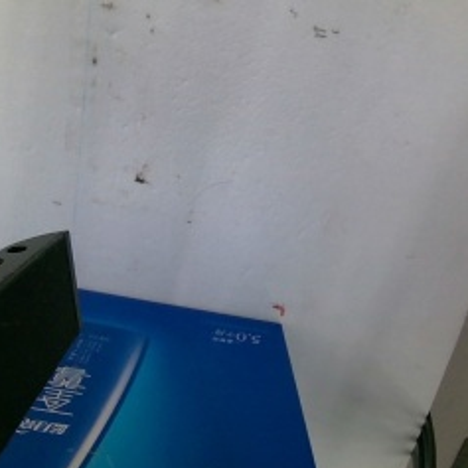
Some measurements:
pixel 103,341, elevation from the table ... 6.0cm
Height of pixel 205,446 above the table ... 12.9cm
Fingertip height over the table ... 17.9cm
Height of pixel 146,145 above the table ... 0.0cm
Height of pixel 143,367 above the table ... 8.0cm
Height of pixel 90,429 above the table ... 12.8cm
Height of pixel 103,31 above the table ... 0.0cm
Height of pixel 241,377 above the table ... 7.5cm
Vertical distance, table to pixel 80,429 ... 12.9cm
